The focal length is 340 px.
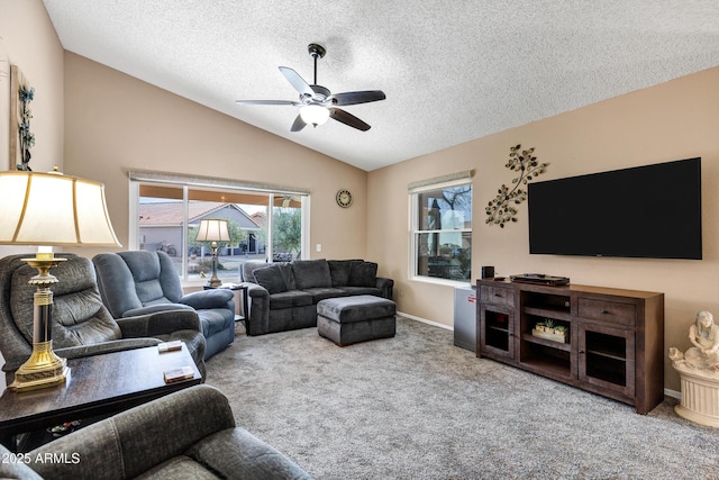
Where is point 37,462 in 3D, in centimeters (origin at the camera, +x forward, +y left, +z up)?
(90, 86, -60)

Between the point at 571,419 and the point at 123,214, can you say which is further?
the point at 123,214

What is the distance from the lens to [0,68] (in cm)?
204

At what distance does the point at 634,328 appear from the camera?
242 cm

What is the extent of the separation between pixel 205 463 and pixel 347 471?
934 millimetres

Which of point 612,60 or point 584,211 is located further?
point 584,211

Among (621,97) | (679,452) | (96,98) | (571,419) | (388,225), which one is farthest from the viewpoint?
(388,225)

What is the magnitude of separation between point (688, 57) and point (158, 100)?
17.6 ft

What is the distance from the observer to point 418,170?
5102mm

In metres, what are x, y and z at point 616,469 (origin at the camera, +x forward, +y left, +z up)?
(1.79, -1.37, -1.22)

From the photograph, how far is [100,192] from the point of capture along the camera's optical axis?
4.48 feet

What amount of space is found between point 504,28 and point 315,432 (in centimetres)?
304

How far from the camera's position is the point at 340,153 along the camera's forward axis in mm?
5539

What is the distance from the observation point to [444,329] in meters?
4.55

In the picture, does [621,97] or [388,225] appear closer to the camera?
[621,97]

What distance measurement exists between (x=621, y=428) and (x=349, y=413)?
1778mm

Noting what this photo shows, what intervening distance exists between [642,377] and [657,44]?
2.33 m

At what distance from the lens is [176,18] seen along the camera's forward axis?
9.66ft

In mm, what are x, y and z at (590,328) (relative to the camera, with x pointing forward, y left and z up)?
(2658, -1825, -702)

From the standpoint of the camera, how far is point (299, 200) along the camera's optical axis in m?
5.66

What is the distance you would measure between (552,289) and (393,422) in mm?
1755

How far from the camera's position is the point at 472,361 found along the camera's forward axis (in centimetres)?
338

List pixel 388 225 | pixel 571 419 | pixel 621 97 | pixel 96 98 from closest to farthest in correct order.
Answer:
pixel 571 419
pixel 621 97
pixel 96 98
pixel 388 225
